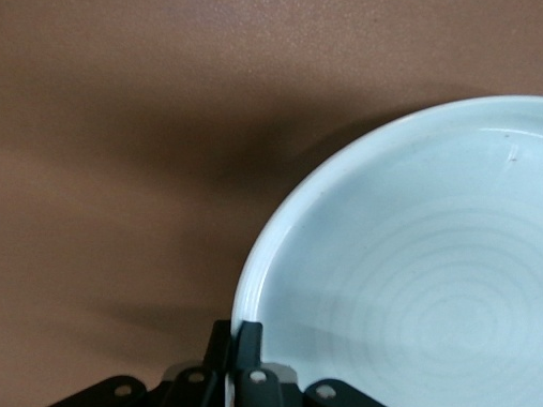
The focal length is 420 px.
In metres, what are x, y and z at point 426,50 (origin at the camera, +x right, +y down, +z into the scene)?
(0.052, -0.051, 0.139)

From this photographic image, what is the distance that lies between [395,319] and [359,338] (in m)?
0.016

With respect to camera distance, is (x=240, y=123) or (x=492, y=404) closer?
(x=240, y=123)

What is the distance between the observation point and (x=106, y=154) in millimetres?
152

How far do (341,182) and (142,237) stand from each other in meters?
0.079

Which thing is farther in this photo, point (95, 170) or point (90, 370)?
point (90, 370)

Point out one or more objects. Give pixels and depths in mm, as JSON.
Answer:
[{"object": "pale light-blue plate", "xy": [436, 294], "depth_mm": 156}]

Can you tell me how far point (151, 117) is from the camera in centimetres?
14.8

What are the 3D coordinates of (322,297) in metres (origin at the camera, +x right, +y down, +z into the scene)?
(0.019, 0.035, 0.156)

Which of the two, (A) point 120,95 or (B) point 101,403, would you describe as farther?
(A) point 120,95

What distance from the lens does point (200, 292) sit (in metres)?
0.169

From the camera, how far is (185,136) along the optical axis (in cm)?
15.0

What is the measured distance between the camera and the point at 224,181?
6.09 inches

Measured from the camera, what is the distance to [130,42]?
0.459 feet

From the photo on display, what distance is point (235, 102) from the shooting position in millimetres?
146

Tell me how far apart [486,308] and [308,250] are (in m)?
0.073

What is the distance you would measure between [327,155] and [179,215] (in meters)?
0.060

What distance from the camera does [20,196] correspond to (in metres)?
0.158
